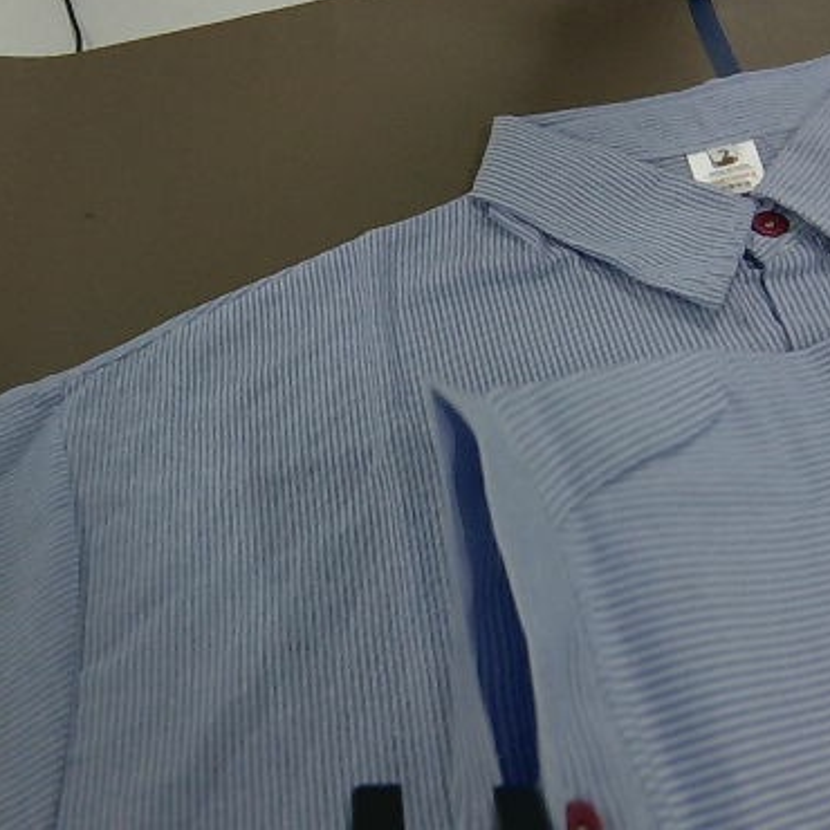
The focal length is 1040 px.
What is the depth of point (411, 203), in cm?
41.9
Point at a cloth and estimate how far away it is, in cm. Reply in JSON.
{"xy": [256, 656], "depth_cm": 31.4}
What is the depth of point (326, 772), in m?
0.290
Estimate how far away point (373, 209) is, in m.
0.420
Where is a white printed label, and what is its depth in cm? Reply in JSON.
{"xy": [725, 167], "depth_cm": 40.0}
